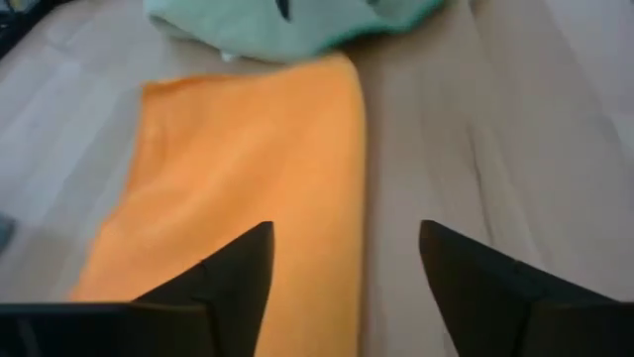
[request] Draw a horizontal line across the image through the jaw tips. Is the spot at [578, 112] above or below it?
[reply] In the image, the spot at [578, 112] is above the jaw tips.
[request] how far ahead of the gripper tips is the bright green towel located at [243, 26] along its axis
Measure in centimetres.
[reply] 22 centimeters.
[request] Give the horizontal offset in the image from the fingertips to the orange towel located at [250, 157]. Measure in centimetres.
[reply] Roughly 5 centimeters to the left for the orange towel located at [250, 157].
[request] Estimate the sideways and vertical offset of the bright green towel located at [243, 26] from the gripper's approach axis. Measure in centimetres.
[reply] To line the gripper up with the bright green towel located at [243, 26] in its own frame, it should move 8 centimeters to the left and 9 centimeters up.
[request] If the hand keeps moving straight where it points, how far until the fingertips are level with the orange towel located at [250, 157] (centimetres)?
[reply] Roughly 10 centimeters.
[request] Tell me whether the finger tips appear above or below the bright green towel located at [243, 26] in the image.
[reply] The finger tips appear below the bright green towel located at [243, 26] in the image.
